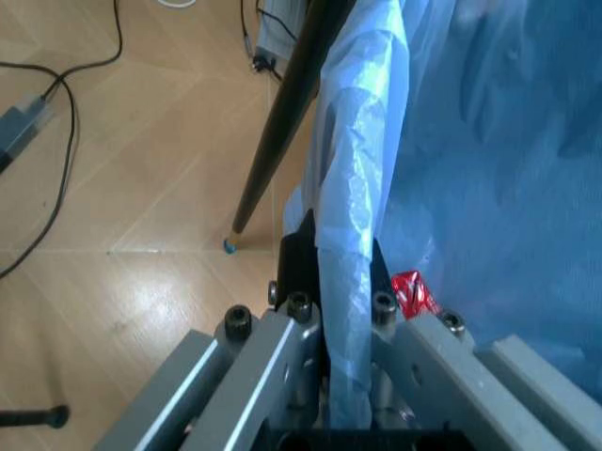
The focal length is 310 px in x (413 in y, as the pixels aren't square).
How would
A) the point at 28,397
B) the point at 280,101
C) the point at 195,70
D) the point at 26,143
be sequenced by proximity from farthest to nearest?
1. the point at 195,70
2. the point at 26,143
3. the point at 28,397
4. the point at 280,101

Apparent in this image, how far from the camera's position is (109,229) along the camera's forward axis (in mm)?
733

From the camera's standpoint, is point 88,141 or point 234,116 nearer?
point 88,141

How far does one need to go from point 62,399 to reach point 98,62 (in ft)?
2.062

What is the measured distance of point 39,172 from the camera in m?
0.712

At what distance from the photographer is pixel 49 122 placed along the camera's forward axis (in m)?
0.741

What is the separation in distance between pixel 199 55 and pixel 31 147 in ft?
1.500

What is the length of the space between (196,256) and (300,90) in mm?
512

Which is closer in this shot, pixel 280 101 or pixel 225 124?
pixel 280 101

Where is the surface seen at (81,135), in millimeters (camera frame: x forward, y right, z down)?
(757, -551, -169)

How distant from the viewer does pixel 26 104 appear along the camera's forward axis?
28.86 inches

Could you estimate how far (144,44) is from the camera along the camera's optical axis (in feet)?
2.821

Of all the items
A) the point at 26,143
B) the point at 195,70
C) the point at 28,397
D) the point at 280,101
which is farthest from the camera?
the point at 195,70

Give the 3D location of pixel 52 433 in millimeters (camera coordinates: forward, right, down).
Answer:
(615, -507, 318)

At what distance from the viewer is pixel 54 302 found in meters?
0.667

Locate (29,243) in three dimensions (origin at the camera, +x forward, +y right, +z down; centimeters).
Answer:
(67.6, -60.9, 3.1)

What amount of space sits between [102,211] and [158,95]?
28.2 centimetres

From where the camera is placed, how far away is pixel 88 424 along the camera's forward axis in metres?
0.640

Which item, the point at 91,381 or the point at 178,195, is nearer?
the point at 91,381

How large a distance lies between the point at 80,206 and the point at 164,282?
23.9 cm

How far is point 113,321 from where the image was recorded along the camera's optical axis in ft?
2.273

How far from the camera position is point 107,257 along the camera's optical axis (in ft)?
2.356

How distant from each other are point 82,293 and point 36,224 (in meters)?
0.159
